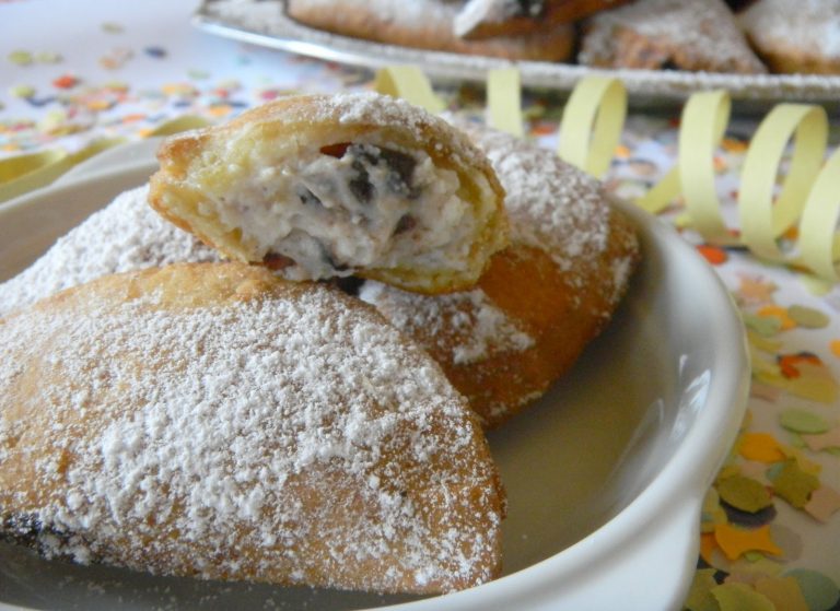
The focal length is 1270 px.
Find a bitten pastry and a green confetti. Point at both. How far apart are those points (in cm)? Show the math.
Bitten pastry: pixel (339, 191), depth ≈ 22.2 cm
Green confetti: pixel (744, 493), depth ≈ 23.5 cm
Gap across the image ≈ 9.2 cm
Depth gap = 23.5 - 22.2 = 1.3 cm
Distance = sqrt(gap across the image^2 + depth gap^2) = sqrt(9.2^2 + 1.3^2) = 9.3 cm
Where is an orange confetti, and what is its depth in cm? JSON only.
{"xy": [744, 540], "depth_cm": 22.5}
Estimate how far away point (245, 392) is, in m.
0.198
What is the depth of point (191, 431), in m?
0.194
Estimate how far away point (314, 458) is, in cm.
19.4
